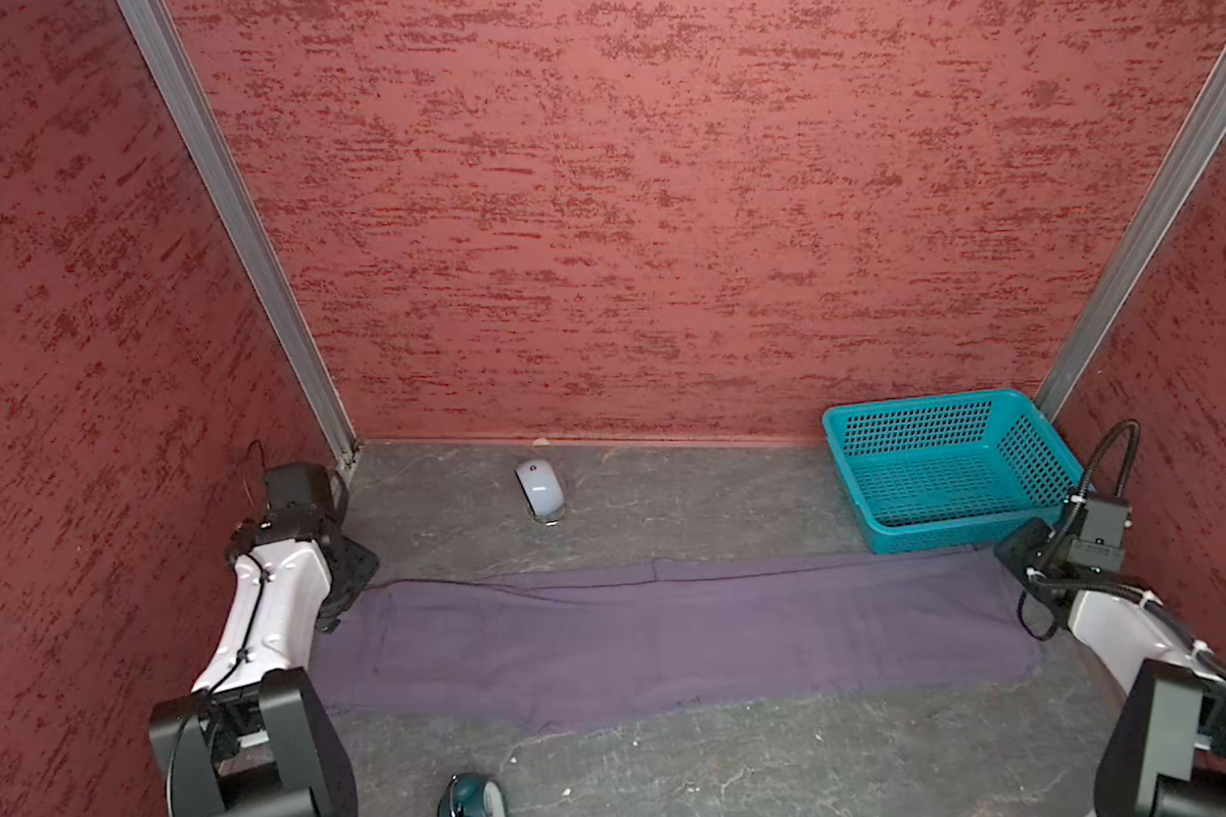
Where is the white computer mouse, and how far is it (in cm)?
(537, 477), 108.0 cm
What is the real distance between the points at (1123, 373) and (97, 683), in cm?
133.1
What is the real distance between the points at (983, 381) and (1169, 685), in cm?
79.4
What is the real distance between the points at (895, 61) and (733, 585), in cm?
68.9
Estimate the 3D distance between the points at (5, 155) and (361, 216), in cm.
38.7
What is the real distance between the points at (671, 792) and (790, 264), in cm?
72.2
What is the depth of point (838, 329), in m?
1.08
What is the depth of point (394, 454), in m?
1.23
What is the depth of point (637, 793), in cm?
86.5
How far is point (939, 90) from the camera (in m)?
0.83
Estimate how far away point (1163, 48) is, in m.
0.80
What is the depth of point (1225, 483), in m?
0.84
